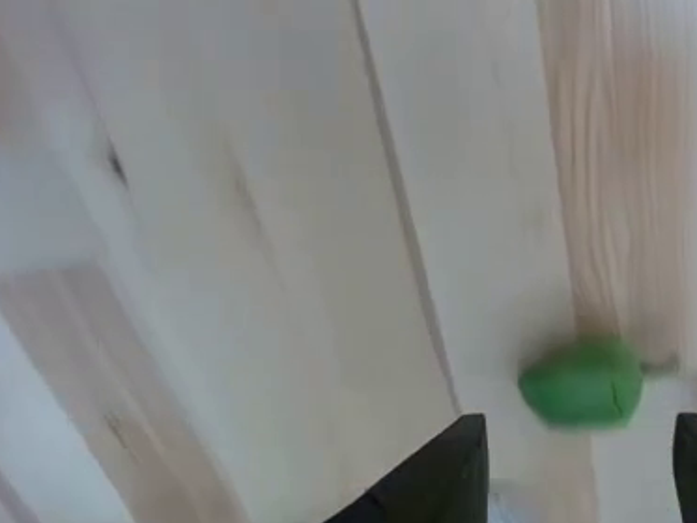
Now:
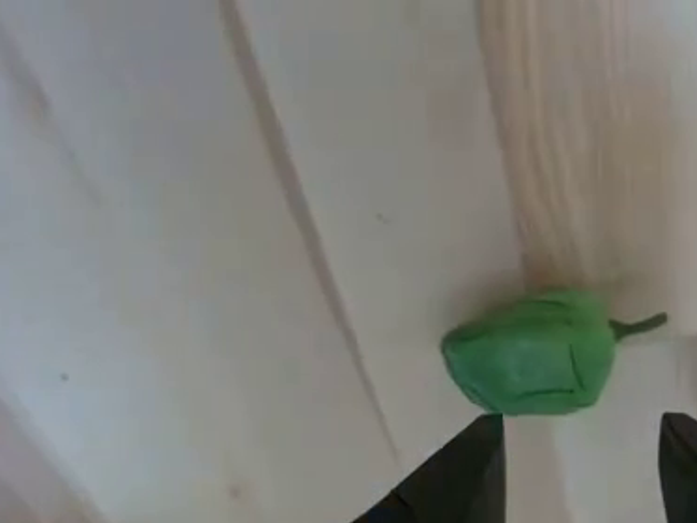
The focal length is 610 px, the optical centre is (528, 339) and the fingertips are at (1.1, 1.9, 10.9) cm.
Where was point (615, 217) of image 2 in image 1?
[645, 289]
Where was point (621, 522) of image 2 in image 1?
[640, 512]
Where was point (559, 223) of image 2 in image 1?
[604, 293]
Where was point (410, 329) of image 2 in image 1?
[490, 361]
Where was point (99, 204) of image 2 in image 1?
[278, 271]
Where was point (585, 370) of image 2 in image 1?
[624, 398]
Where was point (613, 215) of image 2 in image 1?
[643, 288]
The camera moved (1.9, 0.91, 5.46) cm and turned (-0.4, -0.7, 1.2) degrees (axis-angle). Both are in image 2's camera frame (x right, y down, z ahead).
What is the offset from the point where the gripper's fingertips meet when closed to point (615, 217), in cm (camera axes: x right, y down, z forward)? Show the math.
In image 1: (645, 289)
Lens distortion: small
With the camera's turn undone = (645, 289) rotated by (0.4, 0.7, -1.2) degrees = (652, 282)
Parallax in y = 282 - 217 = 65 px
Pixels from centre = 282 - 339 = -57 px
Depth = (focal length × move down - pixels from centre × move ahead) / parallax = (610 × 0.91 - (-57) × 5.46) / 65 = (555.1 - (-311.22)) / 65 = 866.32 / 65 = 13.3 cm
Right of the camera = (x - centre x) × depth / focal length = (615 - 528) × 13.3 / 610 = 1.9 cm
Down from the camera = (y - centre y) × depth / focal length = (217 - 339) × 13.3 / 610 = -2.7 cm
Offset = (right, down, depth) - fingertips = (1.9, -2.7, 13.3) - (1.1, 1.9, 10.9) = (0.8, -4.6, 2.4) cm
Would the fingertips close on that exact spot? no
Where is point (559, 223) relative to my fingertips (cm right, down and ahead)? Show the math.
In image 1: (604, 293)
Lens distortion: small
With the camera's turn undone = (604, 293) rotated by (0.4, 0.7, -1.2) degrees = (611, 287)
Parallax in y = 287 - 223 = 64 px
Pixels from centre = 287 - 339 = -52 px
Depth = (focal length × move down - pixels from centre × move ahead) / parallax = (610 × 0.91 - (-52) × 5.46) / 64 = (555.1 - (-283.92)) / 64 = 839.02 / 64 = 13.1 cm
Right of the camera = (x - centre x) × depth / focal length = (559 - 528) × 13.1 / 610 = 0.7 cm
Down from the camera = (y - centre y) × depth / focal length = (223 - 339) × 13.1 / 610 = -2.5 cm
Offset = (right, down, depth) - fingertips = (0.7, -2.5, 13.1) - (1.1, 1.9, 10.9) = (-0.4, -4.4, 2.2) cm
Would the fingertips close on that exact spot? no
